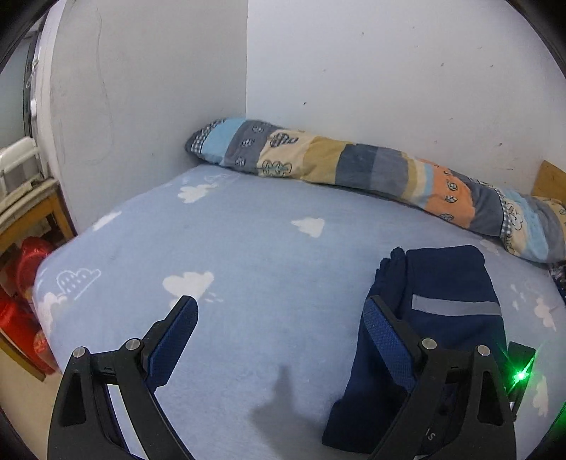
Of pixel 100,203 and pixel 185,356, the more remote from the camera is pixel 100,203.
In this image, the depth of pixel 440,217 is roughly 57.7 cm.
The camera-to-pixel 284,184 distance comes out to 72.3 cm.
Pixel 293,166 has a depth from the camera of 72.2 cm.
